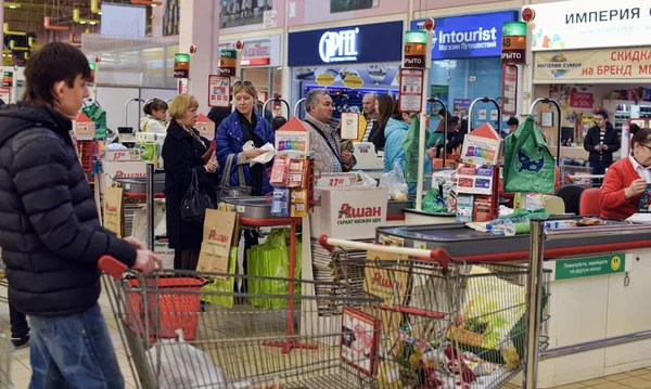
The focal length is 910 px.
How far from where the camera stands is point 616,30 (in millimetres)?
12781

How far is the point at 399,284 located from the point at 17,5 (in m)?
34.0

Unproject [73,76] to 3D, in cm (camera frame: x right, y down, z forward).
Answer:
(-80, -38, 288)

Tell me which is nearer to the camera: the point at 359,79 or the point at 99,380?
the point at 99,380

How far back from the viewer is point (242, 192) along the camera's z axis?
6996mm

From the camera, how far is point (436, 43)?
15.8 m

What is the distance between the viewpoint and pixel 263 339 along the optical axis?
3135mm

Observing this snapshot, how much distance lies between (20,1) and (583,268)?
125 feet

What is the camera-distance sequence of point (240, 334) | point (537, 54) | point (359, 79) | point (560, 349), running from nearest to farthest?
point (240, 334) < point (560, 349) < point (537, 54) < point (359, 79)

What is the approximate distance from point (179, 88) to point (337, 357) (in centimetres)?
848

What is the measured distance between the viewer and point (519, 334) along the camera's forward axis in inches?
159

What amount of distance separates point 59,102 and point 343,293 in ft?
7.92

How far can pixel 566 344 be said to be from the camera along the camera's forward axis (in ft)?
17.5

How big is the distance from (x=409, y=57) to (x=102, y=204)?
12.5 ft

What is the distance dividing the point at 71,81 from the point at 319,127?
144 inches

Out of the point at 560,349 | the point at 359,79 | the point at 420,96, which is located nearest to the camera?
the point at 560,349

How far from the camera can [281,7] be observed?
1994 centimetres

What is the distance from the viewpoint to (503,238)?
4.99 metres

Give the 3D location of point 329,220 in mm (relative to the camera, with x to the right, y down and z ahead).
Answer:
(24, 168, 5836)

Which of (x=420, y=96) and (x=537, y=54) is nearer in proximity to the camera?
(x=420, y=96)

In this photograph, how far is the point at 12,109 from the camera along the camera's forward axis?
2896 millimetres

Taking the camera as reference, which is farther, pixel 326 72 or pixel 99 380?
pixel 326 72

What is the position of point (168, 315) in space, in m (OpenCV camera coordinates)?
(-0.58, 0.45, 3.33)
